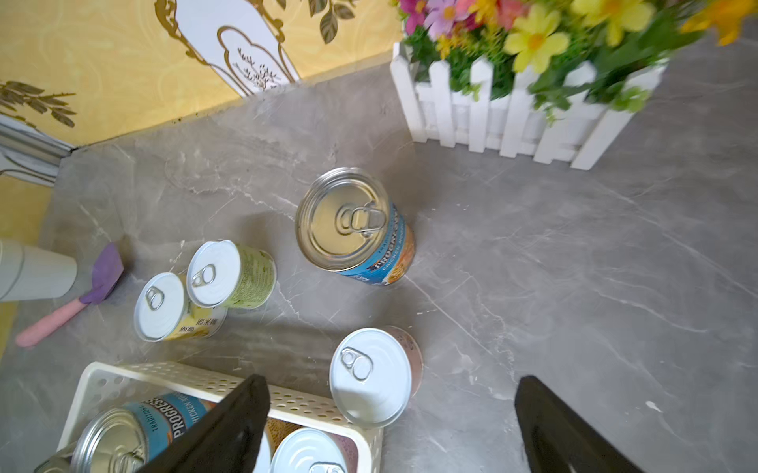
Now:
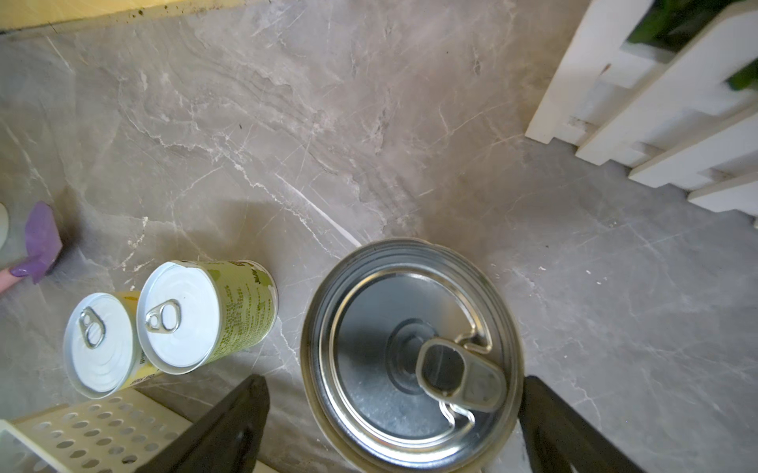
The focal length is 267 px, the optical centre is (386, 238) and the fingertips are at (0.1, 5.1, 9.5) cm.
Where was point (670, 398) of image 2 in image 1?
[513, 263]
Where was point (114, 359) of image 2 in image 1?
[169, 313]
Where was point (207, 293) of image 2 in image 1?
[232, 253]
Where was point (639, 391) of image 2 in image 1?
[497, 264]
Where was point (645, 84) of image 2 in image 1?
[434, 98]
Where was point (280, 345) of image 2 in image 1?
[279, 299]
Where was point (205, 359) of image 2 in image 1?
[230, 294]
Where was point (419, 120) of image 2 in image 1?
[355, 145]
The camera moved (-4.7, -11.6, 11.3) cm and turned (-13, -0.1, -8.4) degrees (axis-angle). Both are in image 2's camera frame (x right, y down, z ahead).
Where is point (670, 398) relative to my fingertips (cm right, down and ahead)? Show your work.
Match in image 1: (513, 263)
Lens distortion: small
Corrected for the turn = (513, 263) rotated by (13, 0.1, 8.4) degrees = (513, 221)
Disparity in y = 221 - 398 = -177 px
Pixels from centre = 221 - 238 = -17 px
Depth = (focal length · move down - pixels from centre · move ahead) / disparity = (267 · (-11.6) - (-17) · 11.3) / (-177) = (-3097.2 - (-192.1)) / (-177) = -2905.1 / (-177) = 16.4 cm
Right of the camera ≈ 17.5 cm
Down from the camera ≈ 9.3 cm
Offset = (right, down, depth) - fingertips = (17.5, 9.3, 16.4) - (0.1, 5.1, 9.5) = (17.4, 4.2, 6.9) cm
Between the fingers? no
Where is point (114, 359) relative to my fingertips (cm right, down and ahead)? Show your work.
Match in image 1: (169, 313)
Lens distortion: small
Corrected for the turn = (169, 313) rotated by (13, 0.1, 8.4) degrees = (171, 219)
Disparity in y = 219 - 359 = -140 px
Pixels from centre = 219 - 238 = -19 px
Depth = (focal length · move down - pixels from centre · move ahead) / disparity = (267 · (-11.6) - (-19) · 11.3) / (-140) = (-3097.2 - (-214.7)) / (-140) = -2882.5 / (-140) = 20.6 cm
Right of the camera ≈ -21.2 cm
Down from the camera ≈ 8.7 cm
Offset = (right, down, depth) - fingertips = (-21.2, 8.7, 20.6) - (0.1, 5.1, 9.5) = (-21.3, 3.6, 11.1) cm
Between the fingers? no
